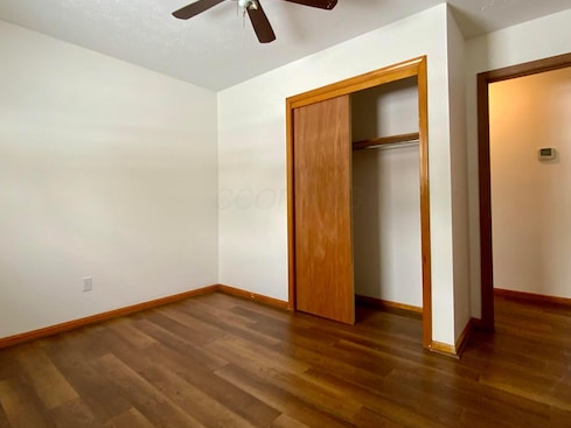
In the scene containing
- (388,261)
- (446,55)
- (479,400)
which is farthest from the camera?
(388,261)

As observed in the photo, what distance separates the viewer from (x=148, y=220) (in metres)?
3.17

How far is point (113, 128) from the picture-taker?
2894mm

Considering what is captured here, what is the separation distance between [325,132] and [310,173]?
42cm

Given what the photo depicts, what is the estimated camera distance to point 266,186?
130 inches

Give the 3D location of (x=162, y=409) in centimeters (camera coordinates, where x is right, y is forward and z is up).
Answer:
(-66, 163, -105)

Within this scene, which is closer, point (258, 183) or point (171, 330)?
point (171, 330)

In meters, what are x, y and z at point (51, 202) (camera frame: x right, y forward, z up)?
(-2.04, 2.54, 0.11)

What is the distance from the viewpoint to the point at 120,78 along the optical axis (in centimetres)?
292

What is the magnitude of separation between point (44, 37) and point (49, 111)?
0.64 m

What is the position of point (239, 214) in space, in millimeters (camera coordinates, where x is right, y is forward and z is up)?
(-565, 3601, 13)

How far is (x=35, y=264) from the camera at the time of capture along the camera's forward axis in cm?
248

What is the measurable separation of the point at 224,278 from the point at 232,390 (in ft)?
6.84

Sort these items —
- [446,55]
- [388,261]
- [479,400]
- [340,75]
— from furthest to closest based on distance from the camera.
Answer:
1. [388,261]
2. [340,75]
3. [446,55]
4. [479,400]

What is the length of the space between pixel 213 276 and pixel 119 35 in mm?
2775

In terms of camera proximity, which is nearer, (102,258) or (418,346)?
(418,346)

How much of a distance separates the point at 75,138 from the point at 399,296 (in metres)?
3.50

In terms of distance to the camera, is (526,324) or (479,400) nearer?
(479,400)

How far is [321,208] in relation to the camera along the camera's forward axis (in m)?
2.81

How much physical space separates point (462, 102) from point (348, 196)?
4.05ft

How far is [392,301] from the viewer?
307 cm

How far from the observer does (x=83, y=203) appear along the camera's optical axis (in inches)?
107

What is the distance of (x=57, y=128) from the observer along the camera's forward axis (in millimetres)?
2549
